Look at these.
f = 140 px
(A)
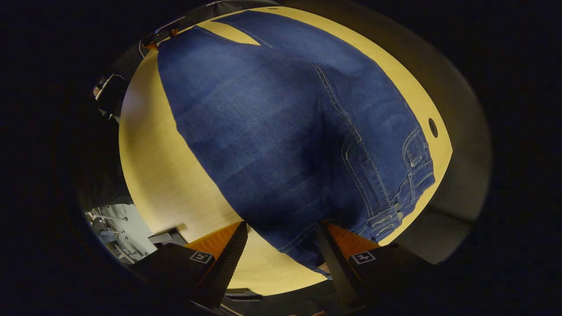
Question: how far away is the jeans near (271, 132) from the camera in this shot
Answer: About 13.1 centimeters.

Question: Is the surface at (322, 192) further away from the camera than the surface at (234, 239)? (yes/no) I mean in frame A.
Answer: Yes.

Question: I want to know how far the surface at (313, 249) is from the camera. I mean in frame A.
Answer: About 12.9 centimeters.

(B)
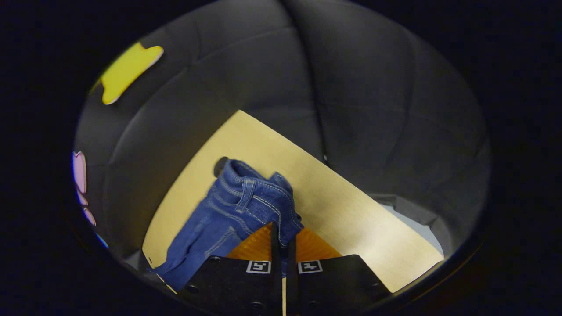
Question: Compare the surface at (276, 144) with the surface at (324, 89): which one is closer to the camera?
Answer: The surface at (276, 144).

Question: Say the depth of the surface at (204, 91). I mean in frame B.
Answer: About 23.9 centimeters.

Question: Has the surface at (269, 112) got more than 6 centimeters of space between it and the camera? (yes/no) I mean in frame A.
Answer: Yes.

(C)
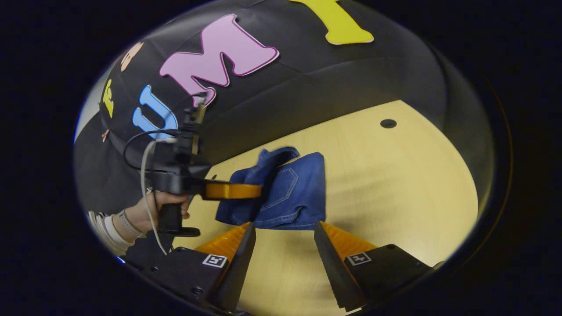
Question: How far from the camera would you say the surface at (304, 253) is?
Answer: About 21.9 centimeters.

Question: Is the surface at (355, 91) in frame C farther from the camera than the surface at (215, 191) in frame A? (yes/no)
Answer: Yes.

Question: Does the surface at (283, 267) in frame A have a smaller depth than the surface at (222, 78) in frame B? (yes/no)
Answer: Yes.

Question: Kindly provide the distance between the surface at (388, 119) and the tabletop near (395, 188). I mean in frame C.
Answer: About 28.3 centimeters.

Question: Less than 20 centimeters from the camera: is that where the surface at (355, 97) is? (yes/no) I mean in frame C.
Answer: No.

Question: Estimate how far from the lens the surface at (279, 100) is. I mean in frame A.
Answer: About 13.1 centimeters.

